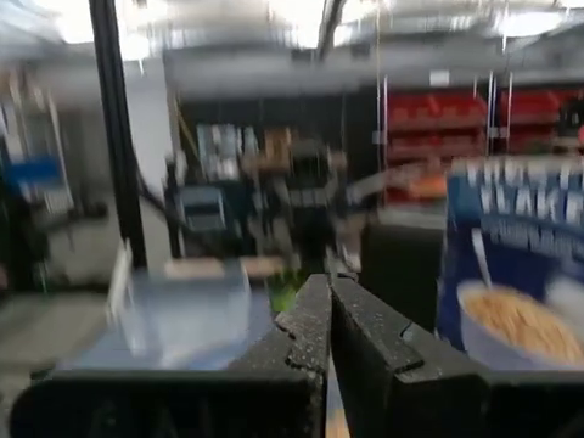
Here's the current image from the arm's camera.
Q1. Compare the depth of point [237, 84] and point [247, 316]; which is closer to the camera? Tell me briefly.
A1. Point [247, 316] is the nearer one.

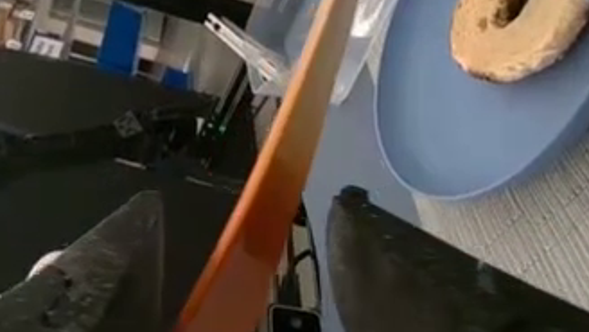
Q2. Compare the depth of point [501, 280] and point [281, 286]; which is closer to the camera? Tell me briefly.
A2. Point [501, 280] is the nearer one.

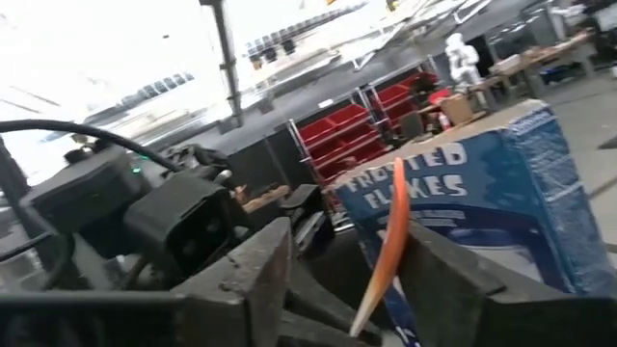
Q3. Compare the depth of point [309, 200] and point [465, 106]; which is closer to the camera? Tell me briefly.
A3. Point [309, 200] is the nearer one.

